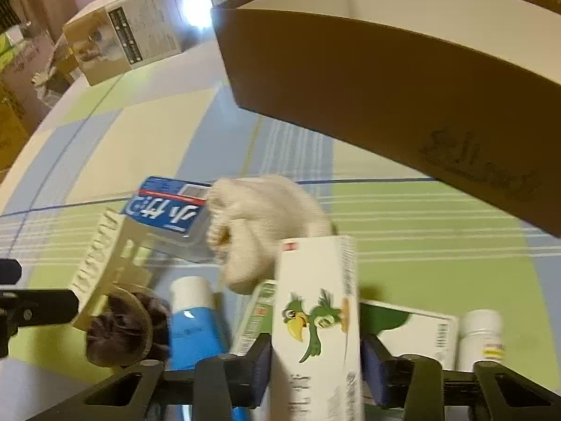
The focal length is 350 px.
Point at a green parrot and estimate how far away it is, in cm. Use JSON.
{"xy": [324, 315], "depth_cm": 13.9}
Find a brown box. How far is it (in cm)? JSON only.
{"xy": [482, 85], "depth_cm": 17.7}
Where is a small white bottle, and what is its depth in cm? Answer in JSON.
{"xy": [480, 343], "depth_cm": 16.9}
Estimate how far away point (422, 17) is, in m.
0.361
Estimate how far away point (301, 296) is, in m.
0.144
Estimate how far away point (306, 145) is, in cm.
30.3
